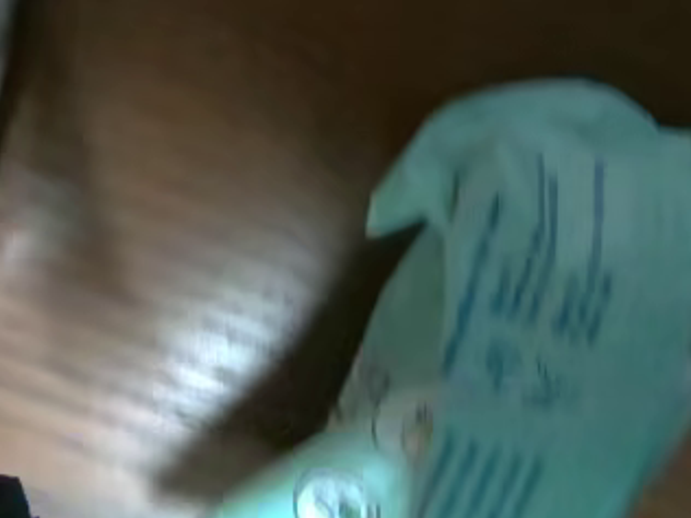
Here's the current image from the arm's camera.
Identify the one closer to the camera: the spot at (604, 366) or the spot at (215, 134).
the spot at (604, 366)
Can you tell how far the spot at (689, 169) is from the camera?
Depth: 9.8 cm.
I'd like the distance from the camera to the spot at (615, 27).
The camera is 12.0 cm from the spot at (615, 27).
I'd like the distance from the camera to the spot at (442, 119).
Approximately 9.5 cm.
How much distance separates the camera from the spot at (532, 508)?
The spot at (532, 508) sits about 9.1 cm away.
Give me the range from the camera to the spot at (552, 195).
8.9 cm.
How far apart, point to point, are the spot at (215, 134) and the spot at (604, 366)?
The distance is about 7.4 cm.
